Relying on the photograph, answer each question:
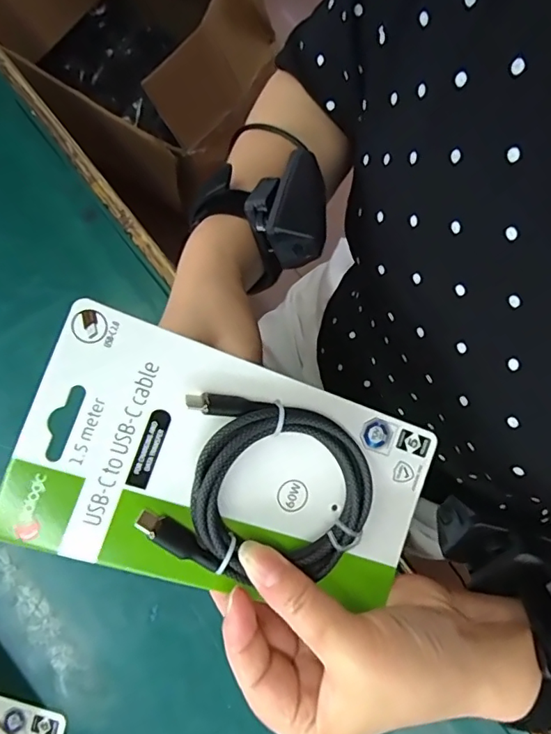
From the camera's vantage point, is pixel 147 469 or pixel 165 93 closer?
pixel 147 469

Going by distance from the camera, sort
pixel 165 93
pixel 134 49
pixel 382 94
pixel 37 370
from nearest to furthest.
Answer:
pixel 382 94 → pixel 37 370 → pixel 165 93 → pixel 134 49

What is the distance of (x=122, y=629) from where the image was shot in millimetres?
327

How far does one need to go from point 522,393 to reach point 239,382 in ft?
0.445

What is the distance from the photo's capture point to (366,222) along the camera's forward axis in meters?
0.312

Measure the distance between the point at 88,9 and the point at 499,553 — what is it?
4.512 feet

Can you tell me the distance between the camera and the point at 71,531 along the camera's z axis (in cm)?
20.4

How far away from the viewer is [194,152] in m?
0.968

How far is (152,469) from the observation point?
21.5cm

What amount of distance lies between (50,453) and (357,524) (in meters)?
0.134

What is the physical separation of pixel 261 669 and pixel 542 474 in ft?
0.544

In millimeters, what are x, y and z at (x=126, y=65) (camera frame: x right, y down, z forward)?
(-352, -712, 1223)

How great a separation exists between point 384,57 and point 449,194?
3.53 inches

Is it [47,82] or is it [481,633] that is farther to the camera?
[47,82]

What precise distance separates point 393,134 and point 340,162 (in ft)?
0.336

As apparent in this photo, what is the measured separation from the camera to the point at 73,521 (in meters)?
0.204

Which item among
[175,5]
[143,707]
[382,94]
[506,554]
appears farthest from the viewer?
[175,5]

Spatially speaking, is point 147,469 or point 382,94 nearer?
point 147,469

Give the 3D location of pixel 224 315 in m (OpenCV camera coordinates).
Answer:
(-0.027, -0.027, 0.268)

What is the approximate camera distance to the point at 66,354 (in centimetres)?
20.4

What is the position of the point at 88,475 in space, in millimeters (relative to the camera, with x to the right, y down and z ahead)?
(-76, 45, 207)

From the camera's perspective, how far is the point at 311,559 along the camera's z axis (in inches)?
8.93

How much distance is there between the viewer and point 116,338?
0.210m
